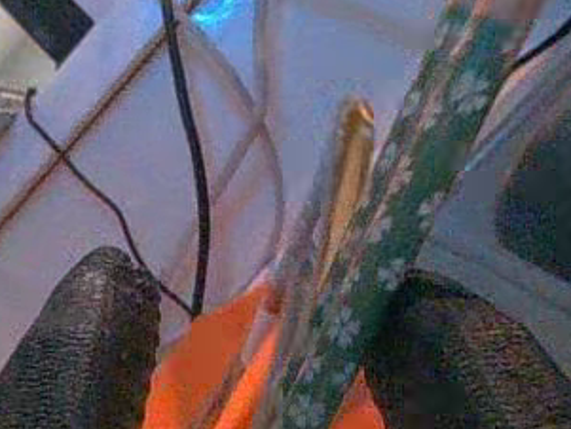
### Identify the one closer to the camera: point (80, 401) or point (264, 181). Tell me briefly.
Point (80, 401).

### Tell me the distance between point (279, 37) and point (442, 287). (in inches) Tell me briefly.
Straight line: 16.8 inches.

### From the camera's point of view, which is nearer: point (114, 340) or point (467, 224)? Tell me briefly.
Point (114, 340), it seems.

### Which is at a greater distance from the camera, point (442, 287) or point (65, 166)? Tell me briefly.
Farther: point (65, 166)

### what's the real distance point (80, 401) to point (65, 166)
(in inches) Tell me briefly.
That's roughly 18.1 inches.

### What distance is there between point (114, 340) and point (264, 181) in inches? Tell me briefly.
Approximately 17.2 inches.

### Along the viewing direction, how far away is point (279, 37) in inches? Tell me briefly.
The depth is 19.7 inches.

